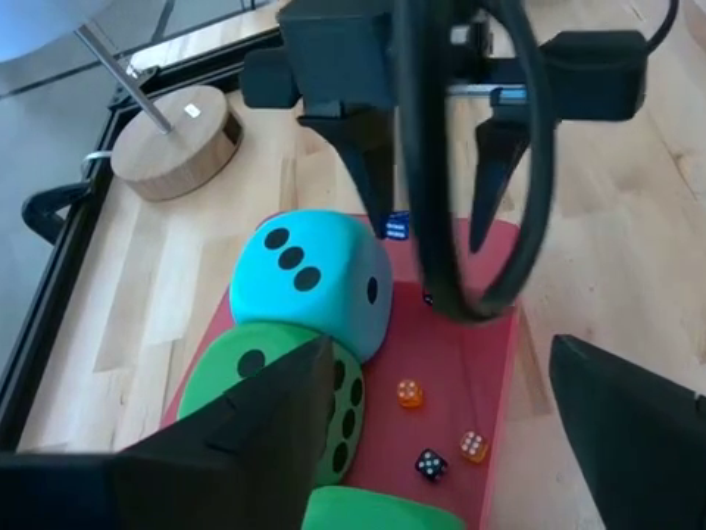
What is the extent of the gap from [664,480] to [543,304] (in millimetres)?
254

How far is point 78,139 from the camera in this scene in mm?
2658

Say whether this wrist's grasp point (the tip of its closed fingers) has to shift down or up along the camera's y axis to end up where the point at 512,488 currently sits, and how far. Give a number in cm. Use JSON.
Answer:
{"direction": "down", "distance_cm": 10.3}

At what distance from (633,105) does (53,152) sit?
3.058m

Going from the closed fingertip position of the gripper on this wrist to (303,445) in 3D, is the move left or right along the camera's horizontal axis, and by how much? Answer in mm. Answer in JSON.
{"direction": "left", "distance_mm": 30}

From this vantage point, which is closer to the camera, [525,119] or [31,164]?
[525,119]

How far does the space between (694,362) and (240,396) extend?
0.278 m

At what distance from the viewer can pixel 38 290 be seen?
0.474 metres

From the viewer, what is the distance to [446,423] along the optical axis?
0.933 feet

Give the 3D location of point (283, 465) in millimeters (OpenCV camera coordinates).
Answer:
(-11, 31, 74)

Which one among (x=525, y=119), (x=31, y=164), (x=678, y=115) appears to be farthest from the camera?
(x=31, y=164)

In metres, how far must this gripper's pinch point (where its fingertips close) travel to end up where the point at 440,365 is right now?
0.206

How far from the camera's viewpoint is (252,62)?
0.792 ft

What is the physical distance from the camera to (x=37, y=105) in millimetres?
3034

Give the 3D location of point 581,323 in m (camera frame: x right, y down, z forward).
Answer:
(0.145, 0.037, 0.288)

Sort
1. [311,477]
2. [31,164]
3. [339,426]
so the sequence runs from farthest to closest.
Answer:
[31,164] > [339,426] > [311,477]

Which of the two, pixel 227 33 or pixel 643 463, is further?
pixel 227 33

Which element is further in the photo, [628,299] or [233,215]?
[233,215]

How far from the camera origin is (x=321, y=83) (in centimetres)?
17.9

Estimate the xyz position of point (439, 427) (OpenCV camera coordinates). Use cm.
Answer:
(5.3, 9.9, 28.5)

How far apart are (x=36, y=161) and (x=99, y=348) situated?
273.2cm

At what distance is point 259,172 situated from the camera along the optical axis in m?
0.483

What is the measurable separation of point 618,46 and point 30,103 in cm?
366.4

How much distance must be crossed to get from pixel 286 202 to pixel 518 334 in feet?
0.807

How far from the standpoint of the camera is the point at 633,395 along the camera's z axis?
71mm

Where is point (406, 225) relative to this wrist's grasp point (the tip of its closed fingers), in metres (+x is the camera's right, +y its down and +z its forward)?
(0.010, -0.042, 0.165)

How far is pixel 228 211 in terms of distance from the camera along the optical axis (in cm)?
46.6
